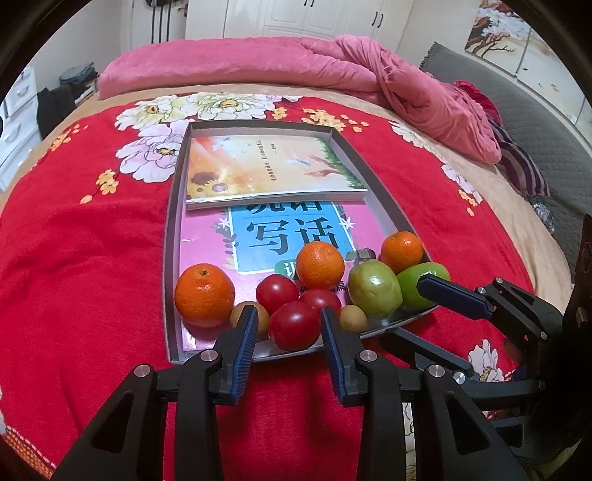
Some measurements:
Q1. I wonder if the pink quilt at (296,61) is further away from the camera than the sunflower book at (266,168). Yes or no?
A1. Yes

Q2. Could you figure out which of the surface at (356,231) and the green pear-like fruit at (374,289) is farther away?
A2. surface at (356,231)

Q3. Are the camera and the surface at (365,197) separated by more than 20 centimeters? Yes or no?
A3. Yes

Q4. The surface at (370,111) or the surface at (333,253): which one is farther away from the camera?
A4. surface at (370,111)

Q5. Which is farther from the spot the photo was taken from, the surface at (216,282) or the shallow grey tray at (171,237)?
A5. shallow grey tray at (171,237)

